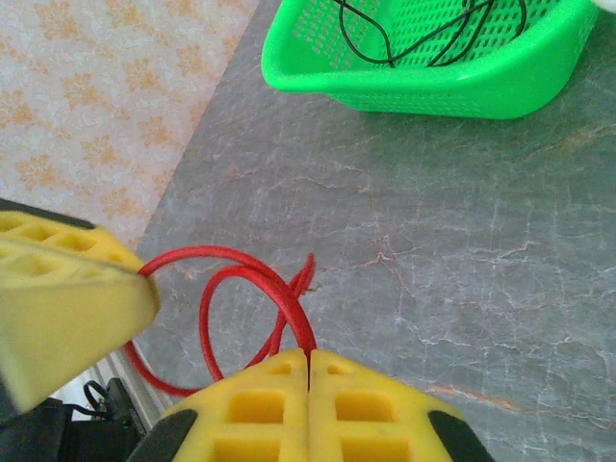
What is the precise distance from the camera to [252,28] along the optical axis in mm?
615

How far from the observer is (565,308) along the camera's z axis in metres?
0.210

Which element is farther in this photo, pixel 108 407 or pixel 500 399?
pixel 108 407

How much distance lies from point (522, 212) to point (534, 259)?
3.3cm

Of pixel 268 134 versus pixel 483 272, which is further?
pixel 268 134

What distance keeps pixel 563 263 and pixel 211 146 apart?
1.568 feet

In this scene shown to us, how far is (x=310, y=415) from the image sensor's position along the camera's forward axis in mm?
62

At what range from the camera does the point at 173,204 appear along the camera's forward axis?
0.580 m

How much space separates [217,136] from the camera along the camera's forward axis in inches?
22.15

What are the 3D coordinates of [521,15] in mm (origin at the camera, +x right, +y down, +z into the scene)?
(152, -154, 271)

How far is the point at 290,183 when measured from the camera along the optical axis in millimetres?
409

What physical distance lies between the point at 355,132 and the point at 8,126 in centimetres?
50.6

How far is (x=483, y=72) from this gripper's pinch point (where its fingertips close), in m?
0.167

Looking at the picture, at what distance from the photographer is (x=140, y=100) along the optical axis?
630 mm

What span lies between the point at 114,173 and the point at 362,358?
55.0cm

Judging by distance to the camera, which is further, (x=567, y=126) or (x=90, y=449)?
(x=90, y=449)

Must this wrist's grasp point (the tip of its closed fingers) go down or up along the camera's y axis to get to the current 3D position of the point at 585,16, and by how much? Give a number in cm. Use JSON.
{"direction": "up", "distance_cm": 12.9}

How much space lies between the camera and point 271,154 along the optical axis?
451 millimetres

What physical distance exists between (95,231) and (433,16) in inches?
13.60

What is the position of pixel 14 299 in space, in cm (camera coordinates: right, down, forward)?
(-6.9, 1.7, 8.7)

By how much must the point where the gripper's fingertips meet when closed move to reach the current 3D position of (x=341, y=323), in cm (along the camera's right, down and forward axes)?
(2.3, 4.2, 21.0)

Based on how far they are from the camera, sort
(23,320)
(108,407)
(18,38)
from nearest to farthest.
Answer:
1. (23,320)
2. (108,407)
3. (18,38)

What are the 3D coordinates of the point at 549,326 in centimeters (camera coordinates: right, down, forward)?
(13.5, 5.6, 21.1)

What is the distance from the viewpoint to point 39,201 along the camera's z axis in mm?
580

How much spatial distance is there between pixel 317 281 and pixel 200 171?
30.8cm

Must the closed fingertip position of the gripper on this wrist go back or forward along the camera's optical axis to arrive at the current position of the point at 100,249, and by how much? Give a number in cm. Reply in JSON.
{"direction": "forward", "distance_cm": 2.4}

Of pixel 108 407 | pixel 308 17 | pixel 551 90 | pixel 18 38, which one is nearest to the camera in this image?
pixel 551 90
